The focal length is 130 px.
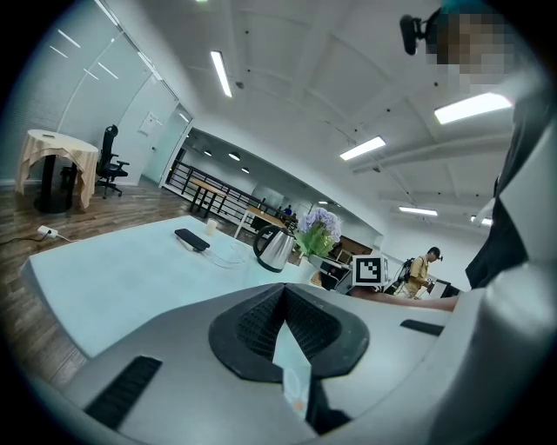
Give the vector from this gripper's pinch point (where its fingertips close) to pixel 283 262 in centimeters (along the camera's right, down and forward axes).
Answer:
(0.2, 16.4, 55.5)

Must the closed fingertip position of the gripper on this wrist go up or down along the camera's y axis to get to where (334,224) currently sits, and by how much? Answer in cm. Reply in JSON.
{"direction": "up", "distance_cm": 4.4}

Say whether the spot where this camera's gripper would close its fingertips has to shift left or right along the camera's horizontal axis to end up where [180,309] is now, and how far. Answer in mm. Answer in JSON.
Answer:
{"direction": "left", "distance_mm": 65}

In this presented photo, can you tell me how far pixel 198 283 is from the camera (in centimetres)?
31.2

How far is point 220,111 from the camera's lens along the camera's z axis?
3064mm

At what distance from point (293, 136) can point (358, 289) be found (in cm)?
418.5

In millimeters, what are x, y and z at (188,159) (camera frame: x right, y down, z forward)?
(-3463, -2311, 4049)

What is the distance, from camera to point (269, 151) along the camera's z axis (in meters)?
3.625

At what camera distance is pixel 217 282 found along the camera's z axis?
362 mm

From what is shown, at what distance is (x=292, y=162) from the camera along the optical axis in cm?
378.3

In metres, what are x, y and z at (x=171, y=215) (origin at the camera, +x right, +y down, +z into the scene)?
(-2.055, -0.098, 2.034)

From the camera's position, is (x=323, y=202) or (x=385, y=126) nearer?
(x=385, y=126)

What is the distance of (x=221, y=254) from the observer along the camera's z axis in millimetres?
534

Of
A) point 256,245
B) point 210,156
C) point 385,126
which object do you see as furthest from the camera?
point 210,156

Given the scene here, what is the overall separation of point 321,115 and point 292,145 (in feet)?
3.936

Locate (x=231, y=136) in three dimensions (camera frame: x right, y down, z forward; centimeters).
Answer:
(-148.8, -253.2, 336.2)

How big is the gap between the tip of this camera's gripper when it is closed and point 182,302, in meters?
0.289

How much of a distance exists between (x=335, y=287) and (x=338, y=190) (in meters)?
4.485

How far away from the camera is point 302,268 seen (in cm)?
34.8

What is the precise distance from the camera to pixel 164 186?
3152 mm

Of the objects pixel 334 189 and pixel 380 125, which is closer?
pixel 380 125

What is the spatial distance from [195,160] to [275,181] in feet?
10.308

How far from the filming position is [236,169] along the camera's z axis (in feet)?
15.058

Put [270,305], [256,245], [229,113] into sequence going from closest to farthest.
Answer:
[270,305] < [256,245] < [229,113]

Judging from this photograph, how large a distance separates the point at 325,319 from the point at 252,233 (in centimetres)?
391.0

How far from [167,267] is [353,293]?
1.592ft
